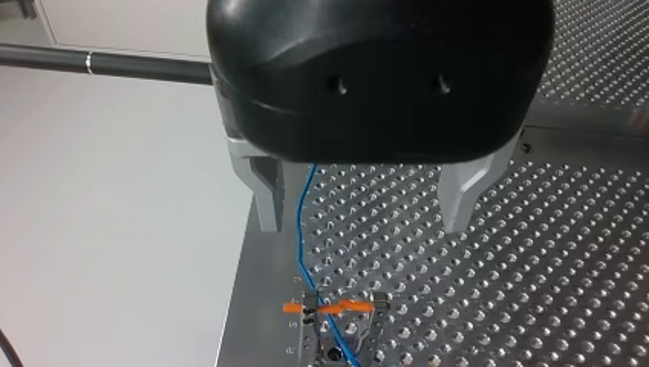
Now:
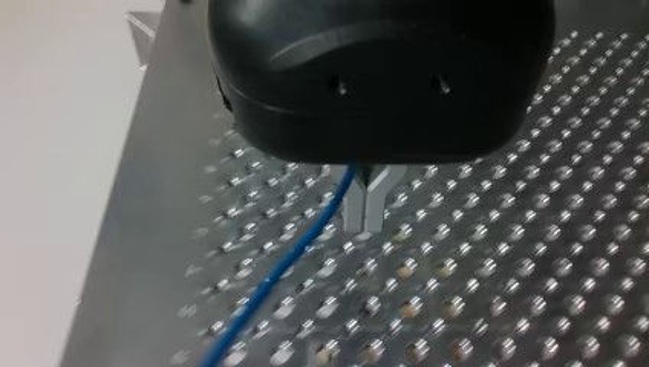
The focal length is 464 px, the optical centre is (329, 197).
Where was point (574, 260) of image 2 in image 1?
[537, 317]
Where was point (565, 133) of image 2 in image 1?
[537, 233]
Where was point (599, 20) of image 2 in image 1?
[569, 155]
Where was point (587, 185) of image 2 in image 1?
[549, 269]
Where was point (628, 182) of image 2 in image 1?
[578, 269]
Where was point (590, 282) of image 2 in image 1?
[546, 331]
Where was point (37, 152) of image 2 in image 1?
[192, 222]
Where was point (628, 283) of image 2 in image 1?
[572, 334]
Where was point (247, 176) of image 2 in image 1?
[325, 246]
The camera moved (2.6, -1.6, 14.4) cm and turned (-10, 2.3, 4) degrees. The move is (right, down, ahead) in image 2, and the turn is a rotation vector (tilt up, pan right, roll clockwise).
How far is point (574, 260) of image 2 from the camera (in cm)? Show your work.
In image 1: (537, 317)
Lens distortion: small
Without the rotation = (537, 317) rotated by (10, -2.3, -4) degrees = (515, 219)
Shift in x = 515 - 574 = -59 px
Pixels from centre = 515 - 329 = 186 px
Depth = (focal length * move right - pixels from centre * move ahead) / shift = (464 * 2.6 - 186 * 14.4) / (-59) = (1206.4 - 2678.4) / (-59) = -1472 / (-59) = 24.9 cm
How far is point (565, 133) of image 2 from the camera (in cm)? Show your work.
In image 1: (537, 233)
Lens distortion: small
Without the rotation = (537, 233) rotated by (10, -2.3, -4) degrees = (515, 138)
Shift in x = 515 - 565 = -50 px
Pixels from centre = 515 - 329 = 186 px
Depth = (focal length * move right - pixels from centre * move ahead) / shift = (464 * 2.6 - 186 * 14.4) / (-50) = (1206.4 - 2678.4) / (-50) = -1472 / (-50) = 29.4 cm
